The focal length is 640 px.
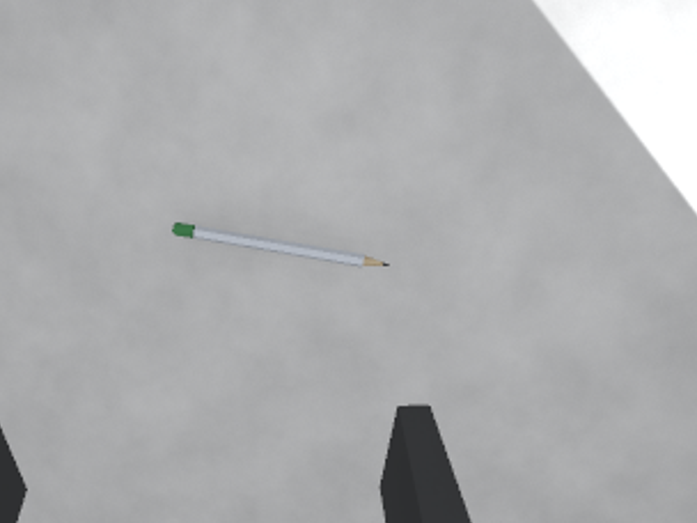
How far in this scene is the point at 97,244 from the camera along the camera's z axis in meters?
0.39

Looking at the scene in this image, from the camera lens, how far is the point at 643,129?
0.38 metres

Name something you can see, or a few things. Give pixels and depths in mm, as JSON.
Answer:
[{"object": "pencil", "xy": [273, 246], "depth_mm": 380}]

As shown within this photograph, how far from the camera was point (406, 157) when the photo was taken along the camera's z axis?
1.245 feet

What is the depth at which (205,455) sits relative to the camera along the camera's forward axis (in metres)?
0.41

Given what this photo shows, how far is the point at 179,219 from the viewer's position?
15.13 inches

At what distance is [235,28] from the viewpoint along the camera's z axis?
366 millimetres

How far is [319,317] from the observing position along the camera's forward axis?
0.40m
